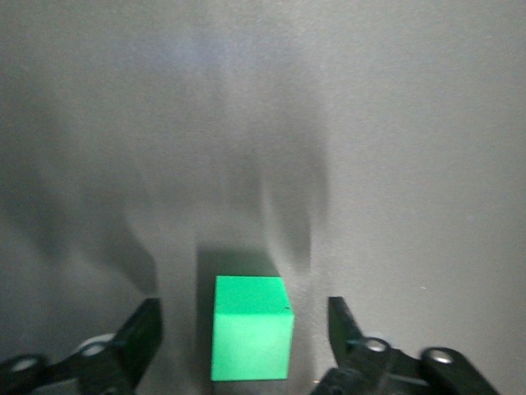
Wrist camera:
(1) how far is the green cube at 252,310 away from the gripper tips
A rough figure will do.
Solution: Around 3 centimeters.
